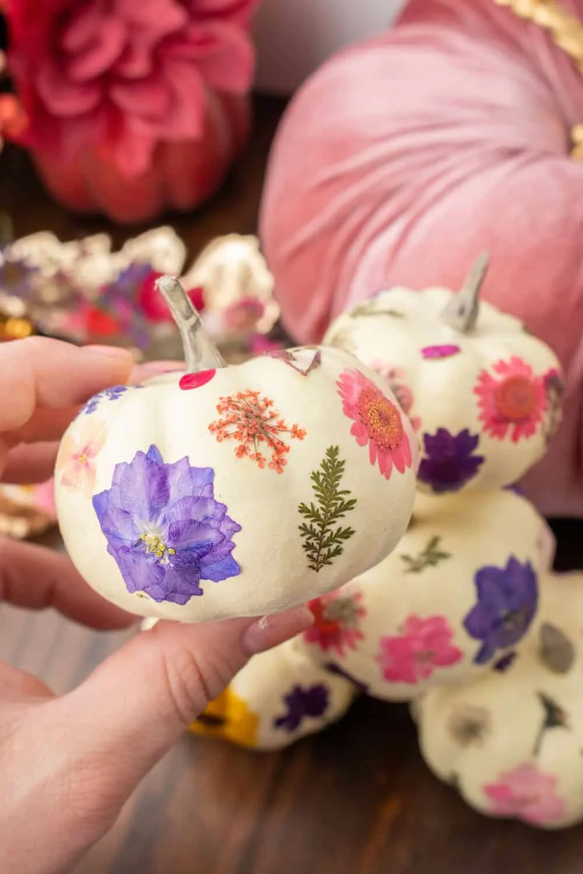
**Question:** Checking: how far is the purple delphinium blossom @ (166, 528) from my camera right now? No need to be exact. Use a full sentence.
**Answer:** As far as I can tell, the purple delphinium blossom @ (166, 528) is 279 millimeters from the camera.

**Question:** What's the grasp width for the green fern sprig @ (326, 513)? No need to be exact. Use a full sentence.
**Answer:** A grasp on the green fern sprig @ (326, 513) requires a jaw opening of about 12 millimeters.

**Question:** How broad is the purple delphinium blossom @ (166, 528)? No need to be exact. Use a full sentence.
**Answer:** To fit around the purple delphinium blossom @ (166, 528), the fingers should spread 35 millimeters.

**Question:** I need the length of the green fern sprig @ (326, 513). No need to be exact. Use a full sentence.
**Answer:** At full length, the green fern sprig @ (326, 513) measures close to 29 millimeters.

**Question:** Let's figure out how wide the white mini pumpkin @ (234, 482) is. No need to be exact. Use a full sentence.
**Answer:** To fit around the white mini pumpkin @ (234, 482), the fingers should spread 85 millimeters.

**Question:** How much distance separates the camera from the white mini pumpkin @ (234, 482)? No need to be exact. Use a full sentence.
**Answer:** In this image, the depth of the white mini pumpkin @ (234, 482) is roughly 276 millimeters.

